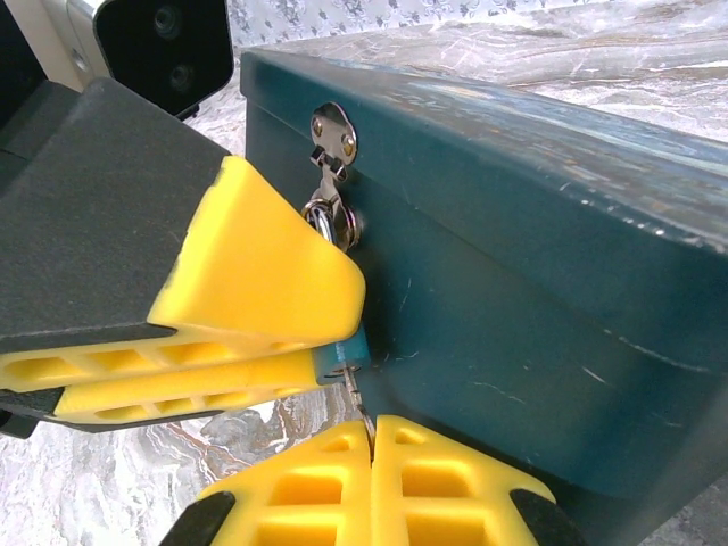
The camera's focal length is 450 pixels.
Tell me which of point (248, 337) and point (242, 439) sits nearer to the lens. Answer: point (248, 337)
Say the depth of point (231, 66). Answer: 15.1 cm
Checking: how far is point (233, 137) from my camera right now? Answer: 45.2 cm
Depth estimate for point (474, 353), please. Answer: 8.4 cm
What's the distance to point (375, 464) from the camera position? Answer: 7.1 cm
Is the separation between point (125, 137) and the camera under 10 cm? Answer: yes
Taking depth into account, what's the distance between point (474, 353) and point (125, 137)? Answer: 7.6 cm
